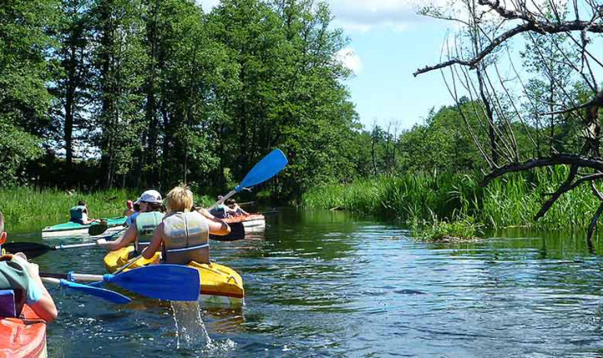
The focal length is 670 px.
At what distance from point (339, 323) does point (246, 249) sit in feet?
22.8

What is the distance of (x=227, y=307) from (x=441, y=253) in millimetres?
5723

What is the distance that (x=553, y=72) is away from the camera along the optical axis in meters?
6.44

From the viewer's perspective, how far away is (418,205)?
18.2 metres

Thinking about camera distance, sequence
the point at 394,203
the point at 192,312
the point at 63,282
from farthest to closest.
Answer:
the point at 394,203 > the point at 192,312 > the point at 63,282

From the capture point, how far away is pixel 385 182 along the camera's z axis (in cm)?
2175

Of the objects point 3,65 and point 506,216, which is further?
point 3,65

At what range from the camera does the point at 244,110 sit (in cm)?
4091

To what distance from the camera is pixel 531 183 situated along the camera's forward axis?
1541 centimetres

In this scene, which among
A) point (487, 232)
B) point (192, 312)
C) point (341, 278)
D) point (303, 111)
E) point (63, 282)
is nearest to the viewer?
point (63, 282)

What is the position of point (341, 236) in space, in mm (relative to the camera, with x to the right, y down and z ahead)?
(945, 1378, 15852)

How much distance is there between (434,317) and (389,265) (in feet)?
12.0

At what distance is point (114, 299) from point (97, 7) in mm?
28374

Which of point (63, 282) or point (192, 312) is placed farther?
point (192, 312)

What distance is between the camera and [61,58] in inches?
1345

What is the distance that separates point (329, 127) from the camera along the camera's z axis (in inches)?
1634

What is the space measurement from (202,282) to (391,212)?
48.8ft

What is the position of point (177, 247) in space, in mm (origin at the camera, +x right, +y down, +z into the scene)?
(-1304, 723, 7012)

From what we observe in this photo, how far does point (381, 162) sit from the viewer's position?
73.9 m

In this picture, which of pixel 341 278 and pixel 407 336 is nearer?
pixel 407 336

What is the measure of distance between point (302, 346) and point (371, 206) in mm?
17830

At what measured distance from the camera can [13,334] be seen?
4.25 m

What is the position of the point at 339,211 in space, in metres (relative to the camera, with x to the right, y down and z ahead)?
(1.64, 1.40, 28.92)
